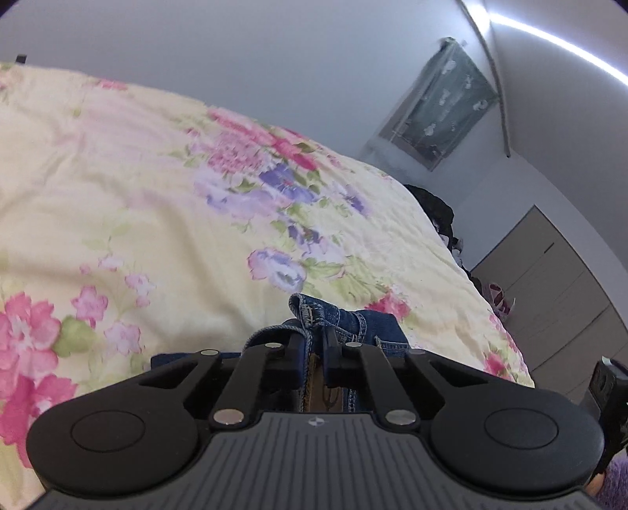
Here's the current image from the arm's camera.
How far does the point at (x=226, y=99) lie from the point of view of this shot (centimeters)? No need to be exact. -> 145 cm
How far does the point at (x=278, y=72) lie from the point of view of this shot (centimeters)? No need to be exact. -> 144 cm
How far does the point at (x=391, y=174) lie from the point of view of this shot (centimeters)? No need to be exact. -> 241 cm
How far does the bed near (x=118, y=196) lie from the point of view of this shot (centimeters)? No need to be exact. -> 27 cm
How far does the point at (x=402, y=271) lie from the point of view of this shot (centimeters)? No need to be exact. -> 50 cm
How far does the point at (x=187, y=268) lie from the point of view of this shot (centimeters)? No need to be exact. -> 26 cm
